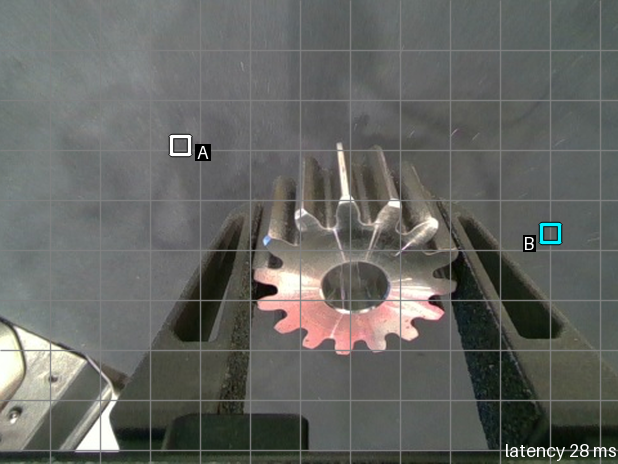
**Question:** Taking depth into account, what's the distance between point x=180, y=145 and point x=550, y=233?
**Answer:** 0.174 meters

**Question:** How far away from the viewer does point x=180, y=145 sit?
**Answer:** 0.171 meters

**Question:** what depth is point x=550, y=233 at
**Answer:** 0.198 meters

